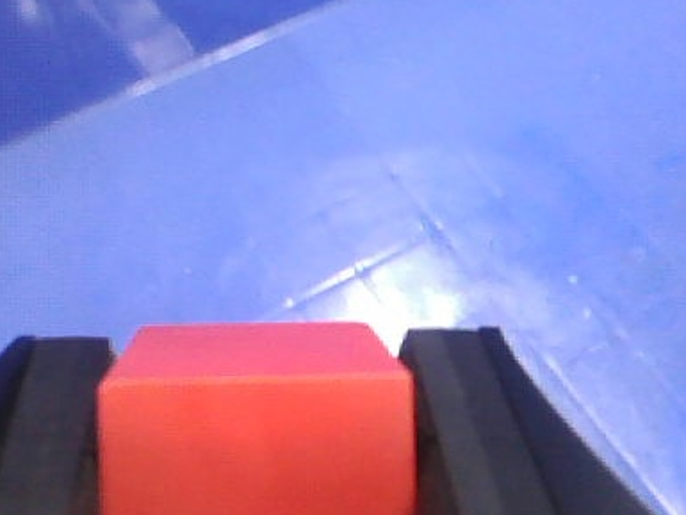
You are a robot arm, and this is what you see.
### Tell me the distance from the viewpoint to the red cube at x=252, y=467. Report lengths in cm. Answer in a sentence.
The distance between the lens and the red cube at x=252, y=467 is 9.1 centimetres.

### the camera and the spot at pixel x=364, y=13 less than 20 centimetres apart?
no

### What distance is the spot at pixel x=154, y=307 from the camera at? Report lengths in cm. Answer in a sentence.
The camera sees the spot at pixel x=154, y=307 at a depth of 30.1 centimetres.

### Depth reading at the spot at pixel x=499, y=93? Report lengths in cm. Answer in a sentence.
The camera is separated from the spot at pixel x=499, y=93 by 35.1 centimetres.

